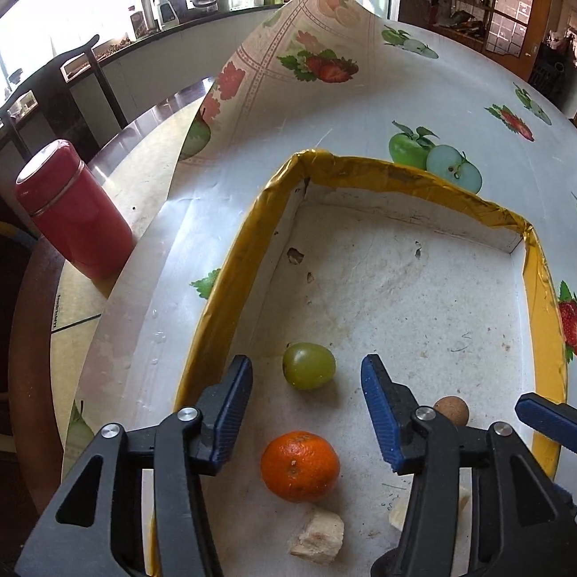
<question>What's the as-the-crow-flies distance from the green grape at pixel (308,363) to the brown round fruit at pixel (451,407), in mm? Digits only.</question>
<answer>77</answer>
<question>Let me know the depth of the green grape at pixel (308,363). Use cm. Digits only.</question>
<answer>12.7</answer>
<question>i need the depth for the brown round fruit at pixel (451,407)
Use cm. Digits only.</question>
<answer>11.4</answer>
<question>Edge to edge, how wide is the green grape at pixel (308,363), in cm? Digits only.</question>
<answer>2.6</answer>
